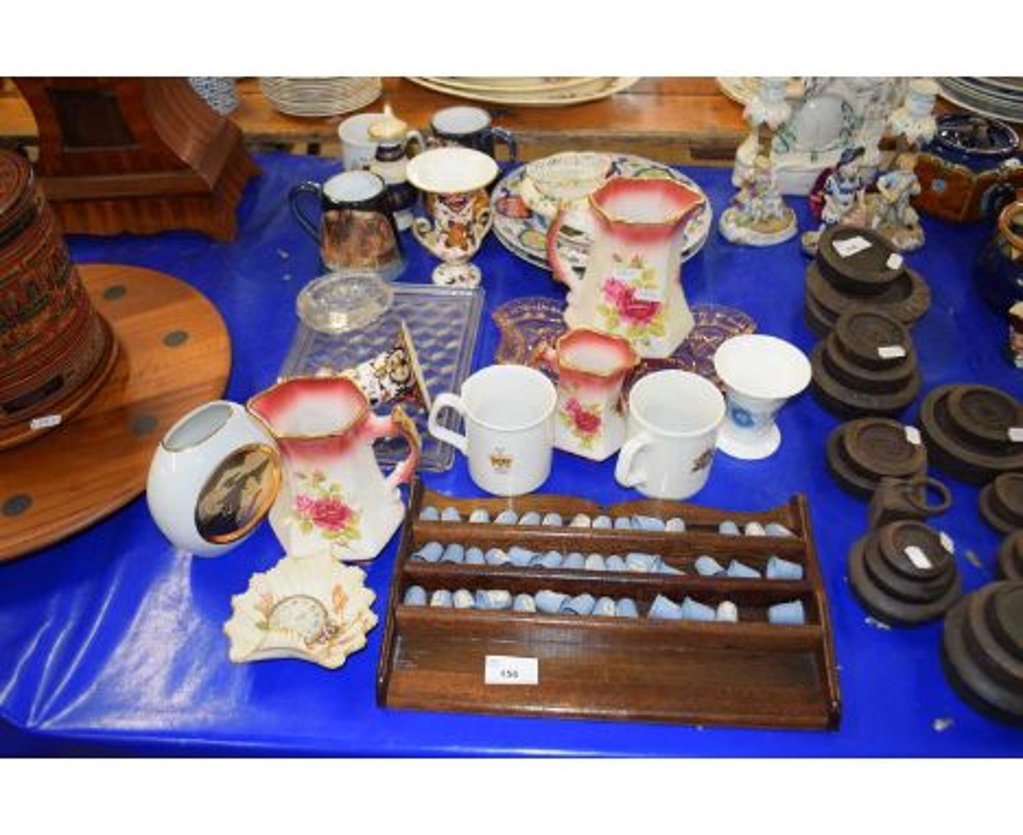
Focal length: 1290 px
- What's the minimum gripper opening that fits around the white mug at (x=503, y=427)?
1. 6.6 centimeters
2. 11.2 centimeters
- 2.
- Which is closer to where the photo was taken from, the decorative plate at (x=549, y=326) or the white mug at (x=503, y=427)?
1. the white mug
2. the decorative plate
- 1.
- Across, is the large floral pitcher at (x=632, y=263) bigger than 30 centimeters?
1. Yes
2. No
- 2.
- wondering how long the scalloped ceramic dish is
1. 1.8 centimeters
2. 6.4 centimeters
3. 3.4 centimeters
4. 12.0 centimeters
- 4.
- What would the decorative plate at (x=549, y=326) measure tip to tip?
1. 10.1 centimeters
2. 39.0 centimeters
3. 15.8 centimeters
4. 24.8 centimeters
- 4.
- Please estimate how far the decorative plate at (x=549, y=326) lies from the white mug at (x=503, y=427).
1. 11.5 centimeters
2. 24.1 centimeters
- 2.
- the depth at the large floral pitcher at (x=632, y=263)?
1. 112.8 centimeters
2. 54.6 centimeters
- 1.
